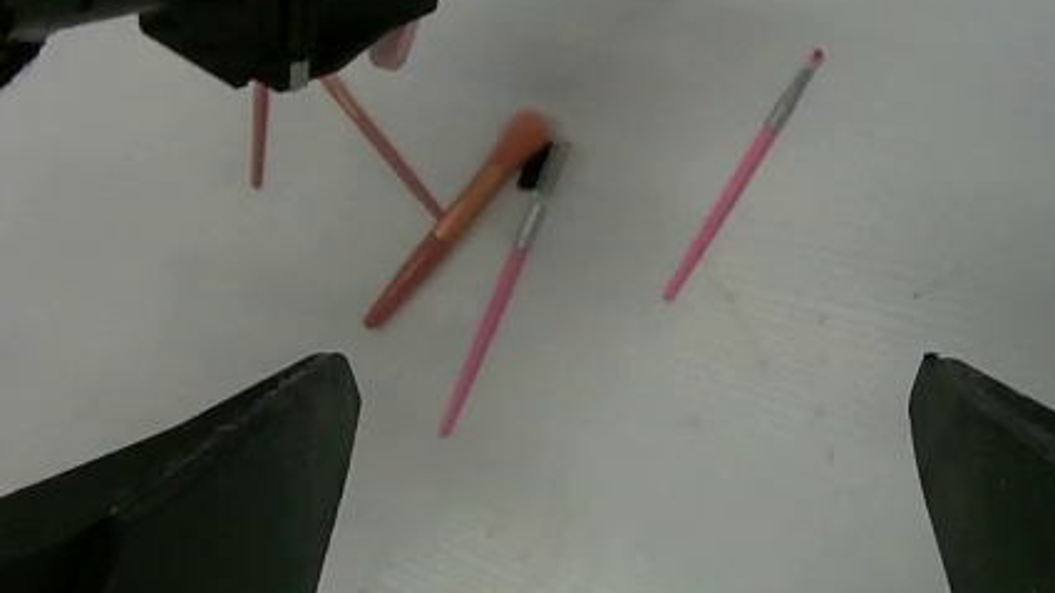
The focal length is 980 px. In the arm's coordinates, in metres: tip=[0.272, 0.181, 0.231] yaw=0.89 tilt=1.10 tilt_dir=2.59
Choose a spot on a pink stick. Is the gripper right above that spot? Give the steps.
Pink stick: pixel (517, 254)
Spot straight below the gripper: (795, 429)
Offset right in the picture: about -0.112 m
Offset up in the picture: about 0.074 m
Picture right, in the arm's axes = (cos(yaw), sin(yaw)) = (cos(0.89), sin(0.89)) = (0.629, 0.777)
Picture up, in the arm's axes = (-sin(yaw), cos(yaw)) = (-0.777, 0.629)
Move = offset right * picture right + offset up * picture up = -0.112 * (0.629, 0.777) + 0.074 * (-0.777, 0.629) = (-0.128, -0.040) m
New position = tip + move = (0.272, 0.181) + (-0.128, -0.040) = (0.144, 0.141) m
Distance to move = sqrt((-0.128)^2 + (-0.040)^2) = 0.134 m
Lined up (within 0.02 m)? 0.134 >= 0.02, so no
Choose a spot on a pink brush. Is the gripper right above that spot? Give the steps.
Pink brush: pixel (775, 122)
Spot straight below the gripper: (795, 429)
Offset right in the picture: about -0.003 m
Offset up in the picture: about 0.121 m
Picture right, in the arm's axes = (cos(yaw), sin(yaw)) = (cos(0.89), sin(0.89)) = (0.629, 0.777)
Picture up, in the arm's axes = (-sin(yaw), cos(yaw)) = (-0.777, 0.629)
Move = offset right * picture right + offset up * picture up = -0.003 * (0.629, 0.777) + 0.121 * (-0.777, 0.629) = (-0.096, 0.074) m
New position = tip + move = (0.272, 0.181) + (-0.096, 0.074) = (0.176, 0.255) m
Distance to move = sqrt((-0.096)^2 + 0.074^2) = 0.121 m
Lined up (within 0.02 m)? 0.121 >= 0.02, so no
